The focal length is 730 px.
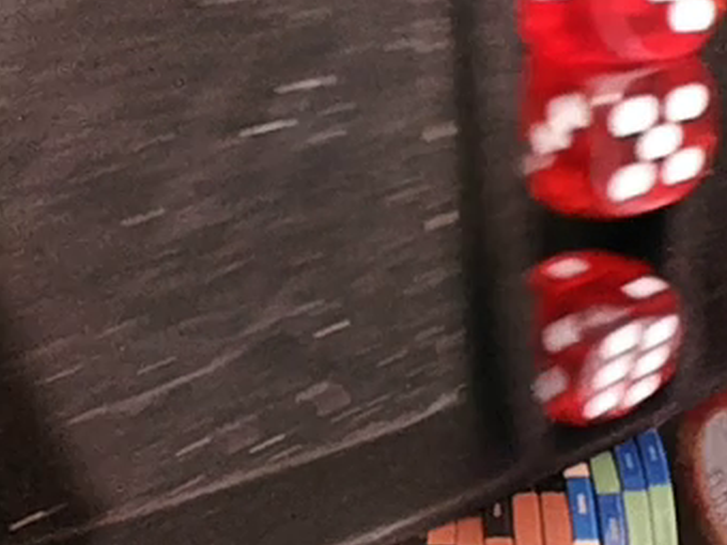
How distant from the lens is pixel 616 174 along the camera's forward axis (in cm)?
6.7

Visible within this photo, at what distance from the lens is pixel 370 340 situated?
3.30 inches

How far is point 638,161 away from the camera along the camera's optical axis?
0.07 m

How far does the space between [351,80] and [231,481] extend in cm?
4.9

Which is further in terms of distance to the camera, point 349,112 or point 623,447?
point 623,447

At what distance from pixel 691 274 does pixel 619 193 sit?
2.3cm

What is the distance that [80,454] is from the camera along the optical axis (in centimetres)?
7.6

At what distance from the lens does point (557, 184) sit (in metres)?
0.07

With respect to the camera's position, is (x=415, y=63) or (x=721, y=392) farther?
(x=721, y=392)

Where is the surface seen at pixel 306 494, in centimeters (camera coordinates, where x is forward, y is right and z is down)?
(8.4, -0.7, 2.6)

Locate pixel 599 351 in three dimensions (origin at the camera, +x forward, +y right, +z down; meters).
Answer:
(0.078, 0.026, 0.009)

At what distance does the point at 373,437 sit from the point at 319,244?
28 millimetres

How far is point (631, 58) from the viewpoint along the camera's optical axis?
63mm

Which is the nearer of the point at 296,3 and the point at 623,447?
the point at 296,3

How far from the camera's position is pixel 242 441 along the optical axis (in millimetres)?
83

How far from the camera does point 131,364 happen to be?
7.4 centimetres

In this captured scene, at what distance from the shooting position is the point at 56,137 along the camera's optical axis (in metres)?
0.06

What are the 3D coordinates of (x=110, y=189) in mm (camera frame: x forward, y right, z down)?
(65, -24, -7)

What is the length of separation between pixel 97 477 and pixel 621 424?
0.06 metres

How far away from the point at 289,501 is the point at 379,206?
0.04 m

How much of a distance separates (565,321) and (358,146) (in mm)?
31
